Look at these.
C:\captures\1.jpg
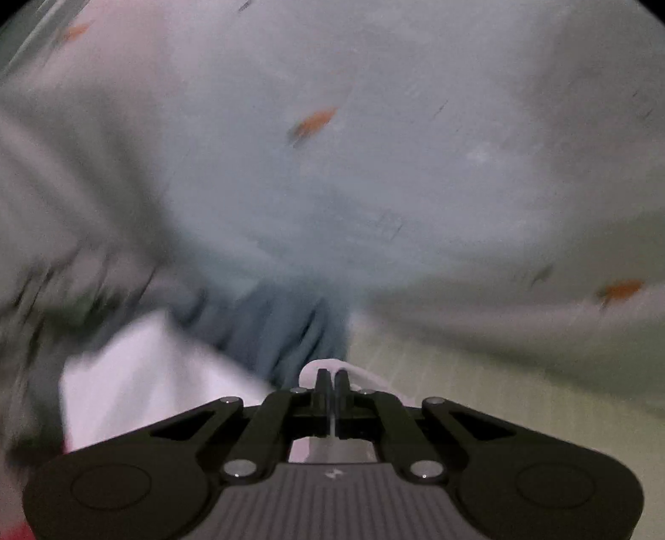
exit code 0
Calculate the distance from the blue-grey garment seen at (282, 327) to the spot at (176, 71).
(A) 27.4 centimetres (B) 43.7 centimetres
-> B
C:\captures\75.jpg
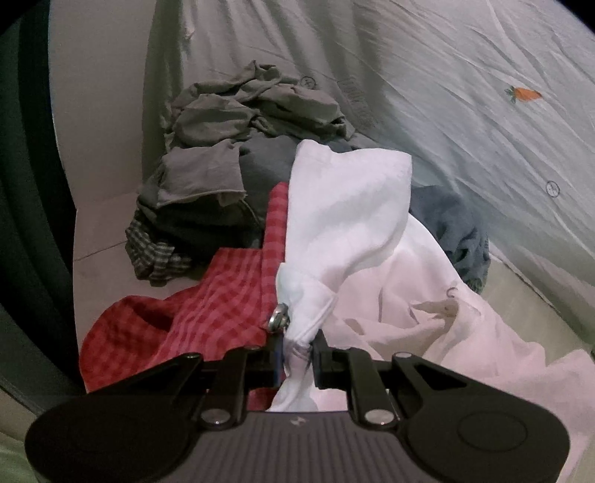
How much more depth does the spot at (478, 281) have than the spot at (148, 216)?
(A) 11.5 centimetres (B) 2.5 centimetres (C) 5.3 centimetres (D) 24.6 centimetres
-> C
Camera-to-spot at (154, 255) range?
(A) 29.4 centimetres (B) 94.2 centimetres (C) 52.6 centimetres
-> A
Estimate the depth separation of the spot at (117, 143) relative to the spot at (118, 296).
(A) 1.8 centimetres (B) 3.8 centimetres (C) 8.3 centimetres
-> C
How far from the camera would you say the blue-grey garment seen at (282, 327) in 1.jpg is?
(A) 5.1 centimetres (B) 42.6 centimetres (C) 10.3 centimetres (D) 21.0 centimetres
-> B
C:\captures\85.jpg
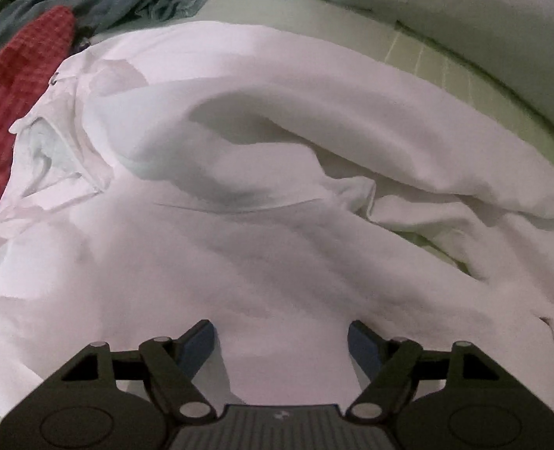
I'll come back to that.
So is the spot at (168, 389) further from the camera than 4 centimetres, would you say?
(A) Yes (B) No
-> A
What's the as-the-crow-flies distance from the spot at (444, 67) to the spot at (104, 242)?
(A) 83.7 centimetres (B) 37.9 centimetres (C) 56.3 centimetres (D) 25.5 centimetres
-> B
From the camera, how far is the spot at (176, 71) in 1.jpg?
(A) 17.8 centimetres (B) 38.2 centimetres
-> B
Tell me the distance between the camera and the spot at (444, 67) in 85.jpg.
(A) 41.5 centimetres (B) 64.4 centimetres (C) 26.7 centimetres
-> C
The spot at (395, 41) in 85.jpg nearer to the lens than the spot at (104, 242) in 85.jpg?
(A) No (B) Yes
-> A
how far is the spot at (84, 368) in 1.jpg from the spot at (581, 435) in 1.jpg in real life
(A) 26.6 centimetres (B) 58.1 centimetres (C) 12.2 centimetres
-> B
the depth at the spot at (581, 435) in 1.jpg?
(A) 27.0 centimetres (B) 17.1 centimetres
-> A
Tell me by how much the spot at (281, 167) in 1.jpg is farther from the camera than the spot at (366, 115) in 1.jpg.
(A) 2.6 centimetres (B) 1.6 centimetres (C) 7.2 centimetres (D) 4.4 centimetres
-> C
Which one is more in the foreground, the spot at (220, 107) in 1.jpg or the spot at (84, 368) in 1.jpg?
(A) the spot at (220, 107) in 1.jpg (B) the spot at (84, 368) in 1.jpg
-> B
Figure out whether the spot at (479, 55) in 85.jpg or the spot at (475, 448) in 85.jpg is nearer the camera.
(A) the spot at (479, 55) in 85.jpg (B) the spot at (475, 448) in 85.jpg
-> B
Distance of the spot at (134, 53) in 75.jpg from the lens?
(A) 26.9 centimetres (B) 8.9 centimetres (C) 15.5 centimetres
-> A
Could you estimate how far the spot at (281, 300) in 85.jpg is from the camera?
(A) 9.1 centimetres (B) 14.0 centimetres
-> B
